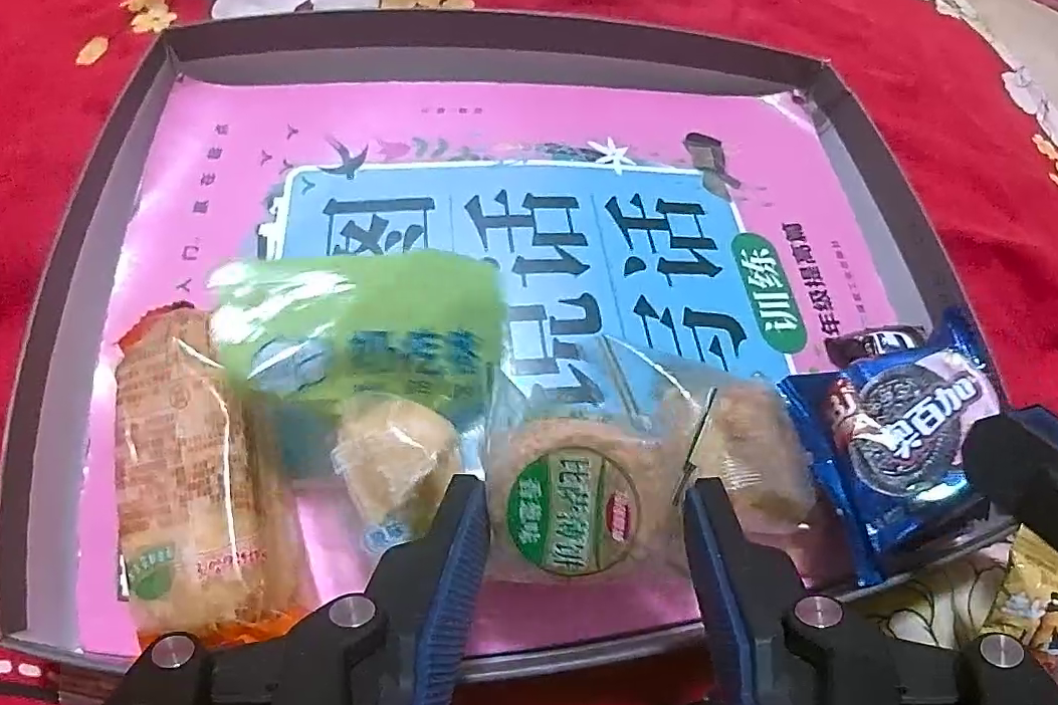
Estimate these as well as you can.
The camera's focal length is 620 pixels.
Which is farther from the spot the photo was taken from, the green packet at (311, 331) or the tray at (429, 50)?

I think the tray.

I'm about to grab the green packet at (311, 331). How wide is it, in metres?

0.034 metres

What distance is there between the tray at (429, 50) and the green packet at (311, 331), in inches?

About 6.1 inches.

